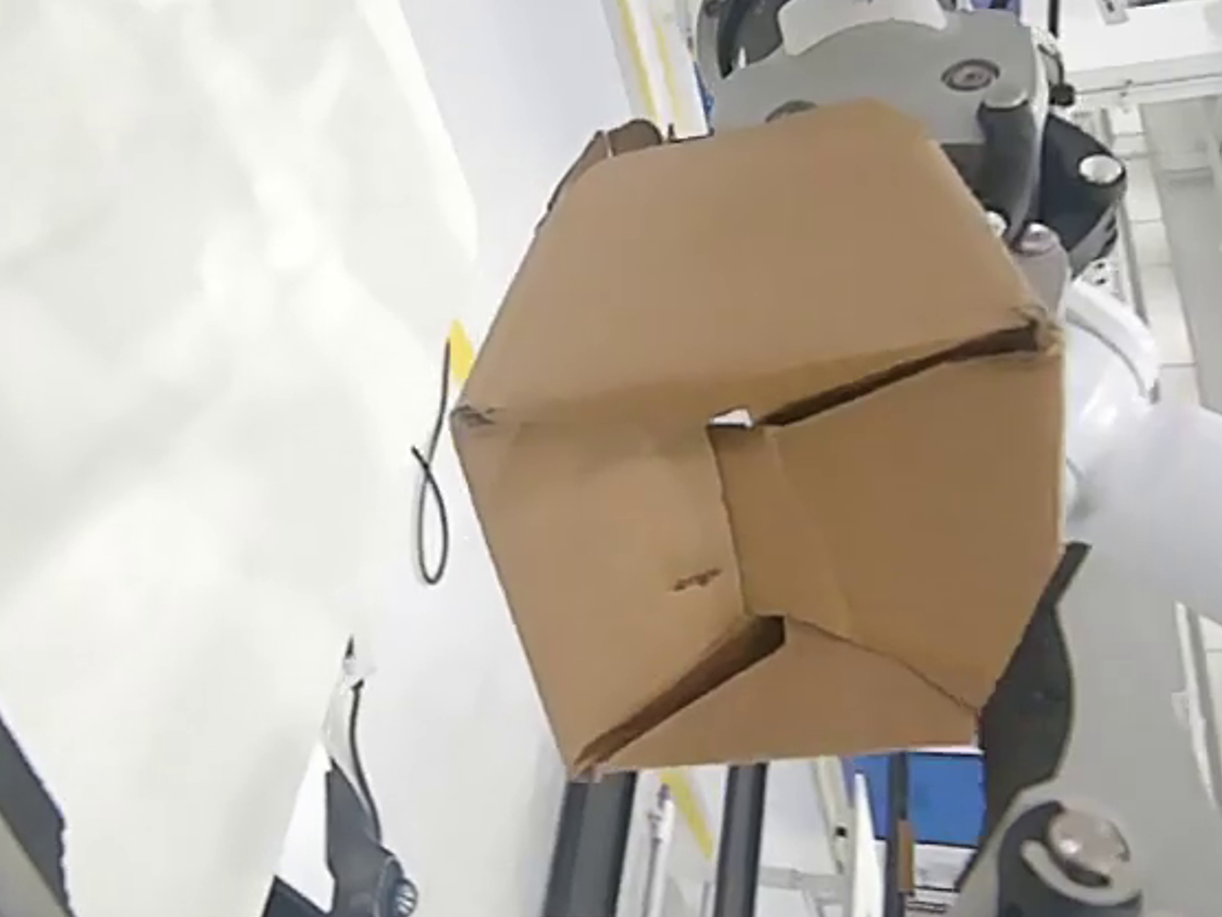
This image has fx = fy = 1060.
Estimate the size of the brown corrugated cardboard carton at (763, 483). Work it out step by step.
Real size ≈ 12.0 cm
Endpoints: (737, 133), (785, 758)
Size in pixels = √((785 - 737)² + (758 - 133)²) = 627 px
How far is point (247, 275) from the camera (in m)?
0.425
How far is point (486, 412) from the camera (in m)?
0.155
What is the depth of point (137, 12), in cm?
36.4
